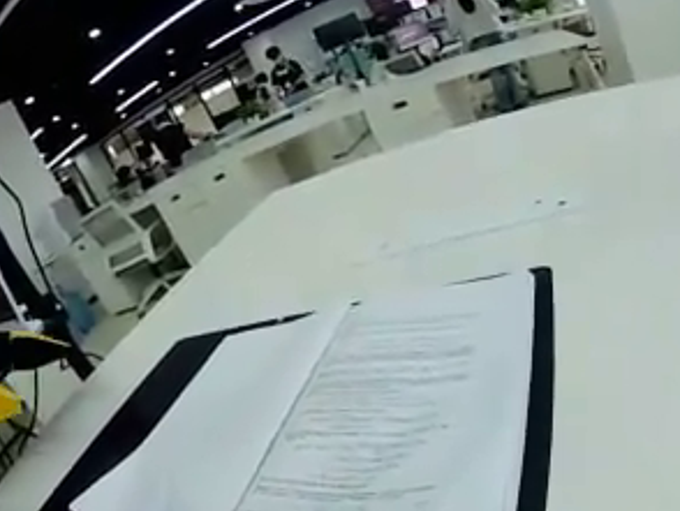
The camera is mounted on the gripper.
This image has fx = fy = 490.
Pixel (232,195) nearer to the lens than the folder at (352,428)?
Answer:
no
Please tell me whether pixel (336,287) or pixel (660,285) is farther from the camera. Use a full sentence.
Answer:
Checking pixel (336,287) against pixel (660,285), the farther from the camera turns out to be pixel (336,287).
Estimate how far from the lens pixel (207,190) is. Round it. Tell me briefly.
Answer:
The range from the camera to pixel (207,190) is 9 ft.
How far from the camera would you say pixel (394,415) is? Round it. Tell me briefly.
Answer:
Measured from the camera, pixel (394,415) is 1 ft away.
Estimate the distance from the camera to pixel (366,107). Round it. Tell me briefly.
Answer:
The picture puts pixel (366,107) at a depth of 8 ft.
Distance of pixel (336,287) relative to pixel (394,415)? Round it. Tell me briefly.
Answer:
Pixel (394,415) and pixel (336,287) sit about 1 ft from each other.
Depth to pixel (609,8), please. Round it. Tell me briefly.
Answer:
Pixel (609,8) appears at a camera distance of 7 ft.
